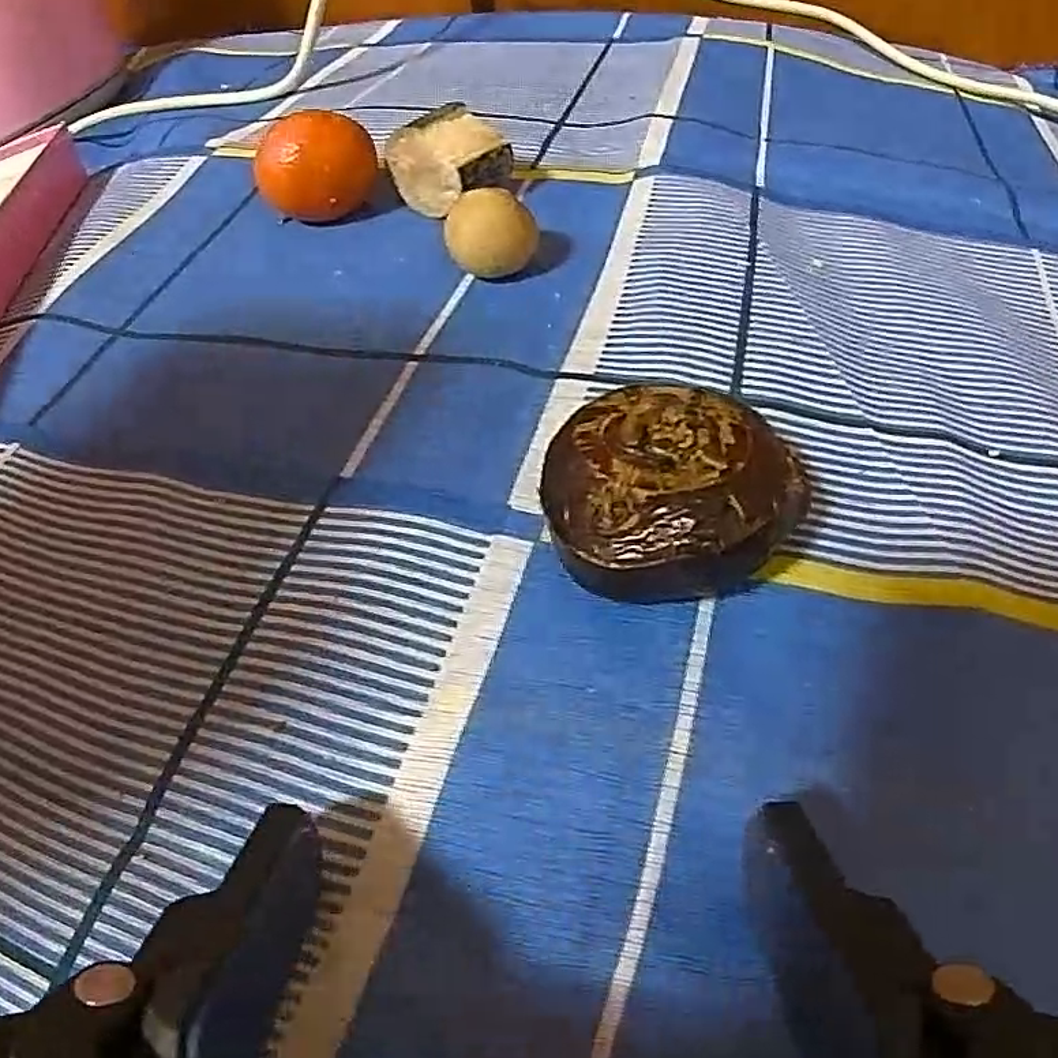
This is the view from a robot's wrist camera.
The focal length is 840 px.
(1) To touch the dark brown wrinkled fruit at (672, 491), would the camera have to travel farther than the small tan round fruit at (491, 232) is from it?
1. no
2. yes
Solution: 1
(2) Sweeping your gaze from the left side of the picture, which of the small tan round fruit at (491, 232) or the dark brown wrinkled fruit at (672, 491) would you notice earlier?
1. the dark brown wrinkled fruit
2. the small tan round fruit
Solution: 2
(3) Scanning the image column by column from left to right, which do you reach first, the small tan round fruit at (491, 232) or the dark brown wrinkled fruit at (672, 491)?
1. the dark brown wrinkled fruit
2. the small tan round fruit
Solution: 2
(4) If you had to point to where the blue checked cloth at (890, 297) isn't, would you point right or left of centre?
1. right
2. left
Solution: 2
